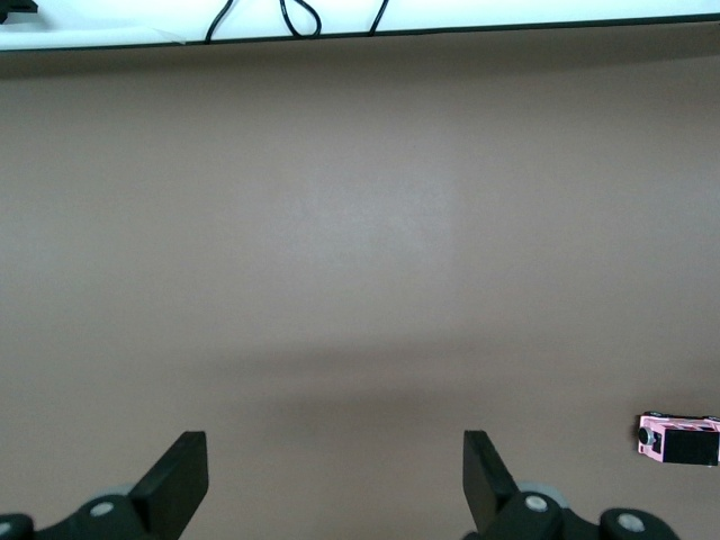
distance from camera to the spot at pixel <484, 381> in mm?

around 582 mm

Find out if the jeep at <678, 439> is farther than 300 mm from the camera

yes

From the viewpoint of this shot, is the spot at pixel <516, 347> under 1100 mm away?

yes

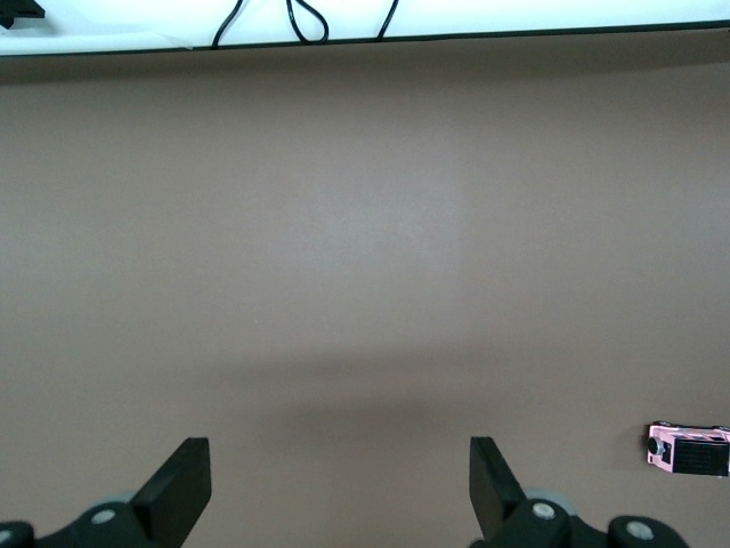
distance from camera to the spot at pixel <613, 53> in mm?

around 590 mm

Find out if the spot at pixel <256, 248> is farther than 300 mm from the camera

yes

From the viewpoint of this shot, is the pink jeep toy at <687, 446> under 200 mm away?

no

